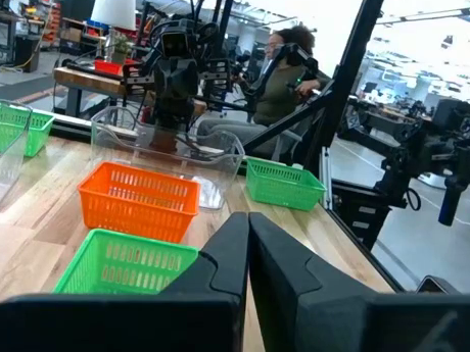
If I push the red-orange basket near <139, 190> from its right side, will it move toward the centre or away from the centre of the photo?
away from the centre
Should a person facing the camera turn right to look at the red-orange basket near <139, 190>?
yes
